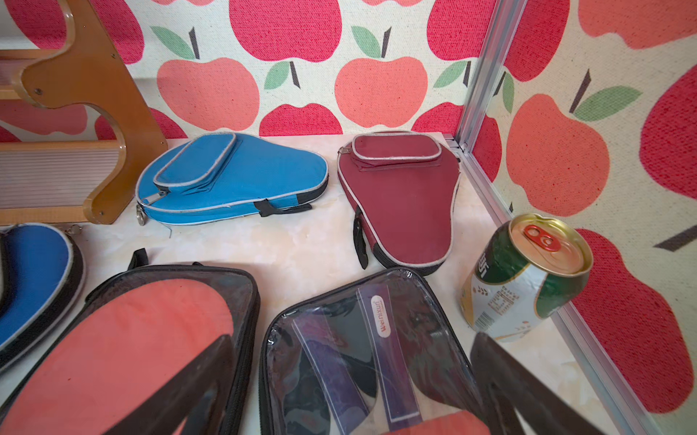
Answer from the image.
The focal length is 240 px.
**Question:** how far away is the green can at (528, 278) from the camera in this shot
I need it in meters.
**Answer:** 0.17 m

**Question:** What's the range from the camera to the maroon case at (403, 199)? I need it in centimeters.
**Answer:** 33 cm

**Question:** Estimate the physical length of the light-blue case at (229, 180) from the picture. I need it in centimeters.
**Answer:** 27 cm

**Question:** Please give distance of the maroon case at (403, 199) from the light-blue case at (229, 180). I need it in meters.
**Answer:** 0.25 m

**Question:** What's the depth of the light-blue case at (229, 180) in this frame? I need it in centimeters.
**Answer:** 35 cm

